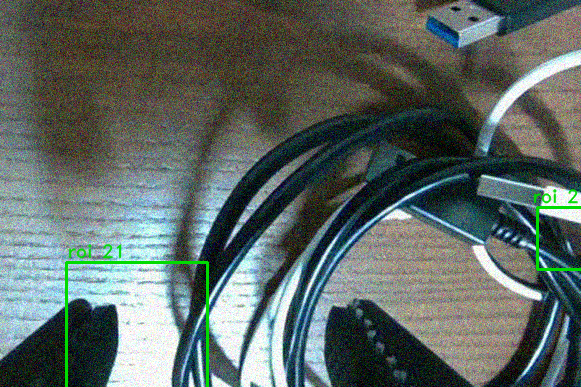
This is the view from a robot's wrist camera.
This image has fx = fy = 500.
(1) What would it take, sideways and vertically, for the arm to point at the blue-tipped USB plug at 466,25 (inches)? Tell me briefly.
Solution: You'd go 2.3 inches to the right and 1.9 inches up.
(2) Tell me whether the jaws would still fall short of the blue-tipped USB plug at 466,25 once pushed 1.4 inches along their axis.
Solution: Yes
